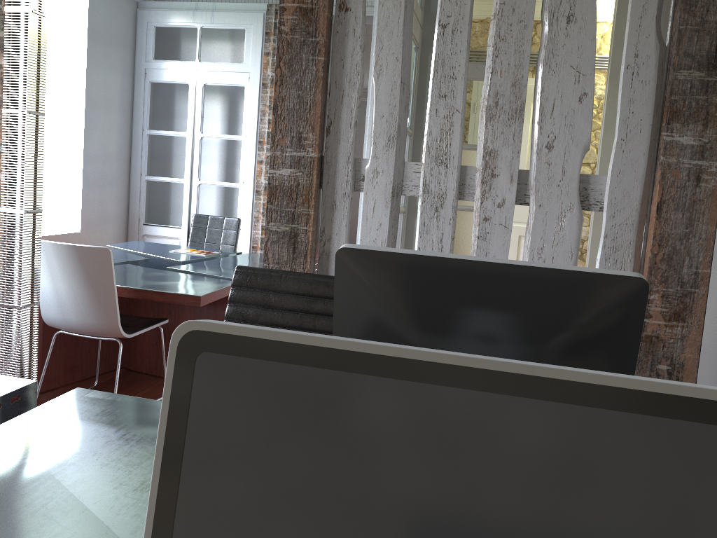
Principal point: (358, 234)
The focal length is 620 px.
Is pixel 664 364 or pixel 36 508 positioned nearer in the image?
pixel 36 508

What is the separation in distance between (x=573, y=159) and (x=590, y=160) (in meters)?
3.56

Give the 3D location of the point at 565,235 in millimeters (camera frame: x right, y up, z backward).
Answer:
(681, -5, -2039)

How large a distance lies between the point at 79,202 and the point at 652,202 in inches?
183

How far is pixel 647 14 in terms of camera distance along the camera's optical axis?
1938mm

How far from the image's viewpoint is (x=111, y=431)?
1.36 meters

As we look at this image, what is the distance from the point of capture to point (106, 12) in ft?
17.5

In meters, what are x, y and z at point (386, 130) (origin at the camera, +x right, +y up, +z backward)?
(0.10, 0.36, -2.14)

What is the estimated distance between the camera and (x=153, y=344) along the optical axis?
12.6 ft

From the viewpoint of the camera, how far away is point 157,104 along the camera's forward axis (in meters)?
6.16

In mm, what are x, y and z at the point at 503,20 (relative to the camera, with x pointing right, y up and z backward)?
(474, 699, -2030)

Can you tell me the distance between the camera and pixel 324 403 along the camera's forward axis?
42 cm

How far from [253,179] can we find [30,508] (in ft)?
15.4

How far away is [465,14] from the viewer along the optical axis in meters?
2.06

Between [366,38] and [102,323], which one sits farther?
[366,38]

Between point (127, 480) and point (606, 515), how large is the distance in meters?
1.02

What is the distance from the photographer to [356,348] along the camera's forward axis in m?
0.42

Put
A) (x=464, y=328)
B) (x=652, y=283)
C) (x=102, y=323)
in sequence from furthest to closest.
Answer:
(x=102, y=323)
(x=652, y=283)
(x=464, y=328)

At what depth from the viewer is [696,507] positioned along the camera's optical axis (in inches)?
14.7

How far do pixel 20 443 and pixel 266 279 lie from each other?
0.81m

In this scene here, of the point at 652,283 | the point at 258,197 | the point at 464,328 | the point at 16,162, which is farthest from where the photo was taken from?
the point at 258,197

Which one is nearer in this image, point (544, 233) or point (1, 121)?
point (544, 233)

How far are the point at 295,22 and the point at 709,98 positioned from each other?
1.35 meters
